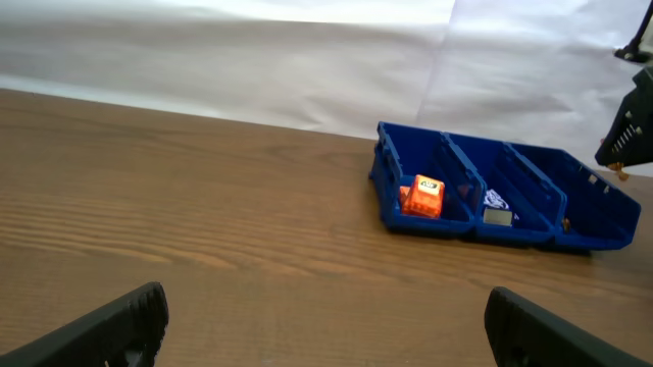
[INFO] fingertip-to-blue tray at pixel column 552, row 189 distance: 403 millimeters.
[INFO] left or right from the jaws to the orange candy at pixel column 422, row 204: Right.
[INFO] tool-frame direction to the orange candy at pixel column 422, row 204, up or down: Down.
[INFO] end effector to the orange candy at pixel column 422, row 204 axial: 271 millimeters.
